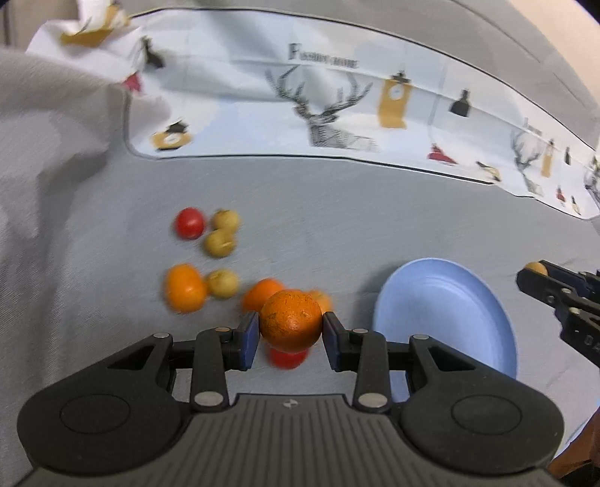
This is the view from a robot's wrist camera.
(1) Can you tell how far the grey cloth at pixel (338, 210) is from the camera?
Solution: 335 millimeters
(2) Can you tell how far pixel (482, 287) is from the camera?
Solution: 281 millimeters
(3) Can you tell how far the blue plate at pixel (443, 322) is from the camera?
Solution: 265 millimeters
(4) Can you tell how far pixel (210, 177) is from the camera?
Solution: 327 millimeters
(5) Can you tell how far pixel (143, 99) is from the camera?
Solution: 257 millimeters
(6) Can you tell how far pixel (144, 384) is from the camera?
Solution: 60 millimeters
